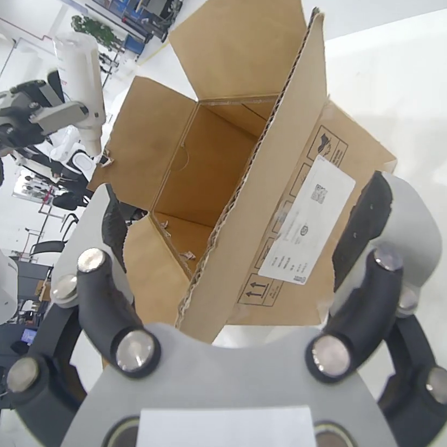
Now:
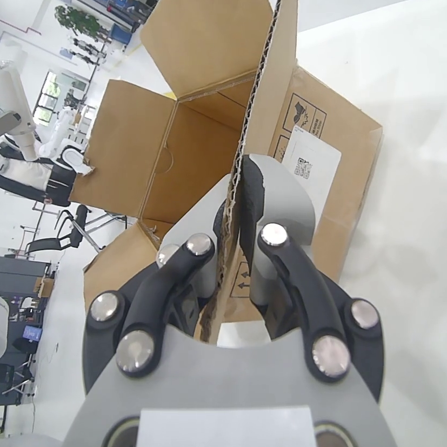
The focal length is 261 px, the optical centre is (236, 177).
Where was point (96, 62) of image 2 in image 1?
[108, 71]
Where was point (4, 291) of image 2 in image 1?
hidden
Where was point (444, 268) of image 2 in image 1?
[446, 282]
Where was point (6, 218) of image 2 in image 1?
[12, 220]
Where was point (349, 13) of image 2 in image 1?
[358, 31]
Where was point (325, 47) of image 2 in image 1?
[334, 66]
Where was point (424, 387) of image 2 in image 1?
hidden
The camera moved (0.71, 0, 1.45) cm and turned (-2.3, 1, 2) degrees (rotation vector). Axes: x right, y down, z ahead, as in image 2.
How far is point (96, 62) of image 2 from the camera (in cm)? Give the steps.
Match in image 1: (108, 71)
Lens distortion: small
With the camera's turn undone = (108, 71) rotated by (2.3, -1, -2) degrees = (96, 62)
Parallax in x = 96 - 96 = 0 px, too small to triangulate
Estimated depth: about 575.5 cm
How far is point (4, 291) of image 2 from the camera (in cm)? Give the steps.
Match in image 1: hidden, so can't triangulate
Estimated depth: about 389.1 cm
